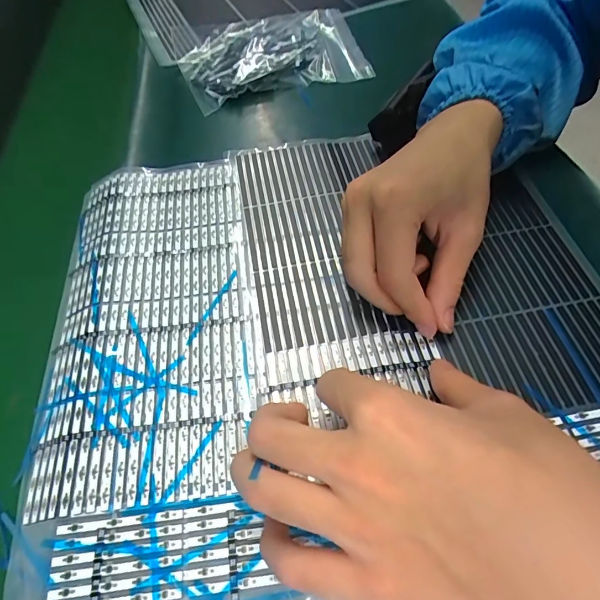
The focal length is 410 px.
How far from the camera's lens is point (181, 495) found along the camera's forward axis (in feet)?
0.670

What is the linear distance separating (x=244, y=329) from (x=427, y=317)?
110mm

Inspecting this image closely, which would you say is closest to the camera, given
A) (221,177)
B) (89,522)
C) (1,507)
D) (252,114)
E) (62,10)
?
(89,522)

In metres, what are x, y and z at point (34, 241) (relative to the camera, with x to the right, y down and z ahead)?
(-0.743, -0.163, 1.119)

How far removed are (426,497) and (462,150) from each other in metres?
0.189

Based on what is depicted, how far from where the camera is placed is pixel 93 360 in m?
0.241

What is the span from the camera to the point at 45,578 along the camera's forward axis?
0.601ft

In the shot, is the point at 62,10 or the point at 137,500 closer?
the point at 137,500

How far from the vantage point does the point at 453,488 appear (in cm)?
13.5

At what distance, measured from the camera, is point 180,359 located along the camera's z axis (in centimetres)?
24.6

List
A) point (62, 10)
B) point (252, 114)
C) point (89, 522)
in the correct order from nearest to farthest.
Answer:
point (89, 522) → point (252, 114) → point (62, 10)

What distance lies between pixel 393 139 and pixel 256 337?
19.2 centimetres

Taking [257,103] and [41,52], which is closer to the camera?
[257,103]

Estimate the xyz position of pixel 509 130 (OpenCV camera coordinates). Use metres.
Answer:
(0.140, -0.114, 0.280)

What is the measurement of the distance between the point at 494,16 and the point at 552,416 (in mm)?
303

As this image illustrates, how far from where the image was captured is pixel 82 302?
269 mm

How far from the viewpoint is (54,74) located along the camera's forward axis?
0.587 m

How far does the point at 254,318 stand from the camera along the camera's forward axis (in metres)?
0.260

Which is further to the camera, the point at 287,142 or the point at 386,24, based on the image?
the point at 386,24

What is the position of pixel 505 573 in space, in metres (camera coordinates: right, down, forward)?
(0.063, 0.084, 0.124)

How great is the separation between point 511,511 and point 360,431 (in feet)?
0.174

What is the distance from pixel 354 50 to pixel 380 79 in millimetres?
61

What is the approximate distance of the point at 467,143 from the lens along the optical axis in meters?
0.241
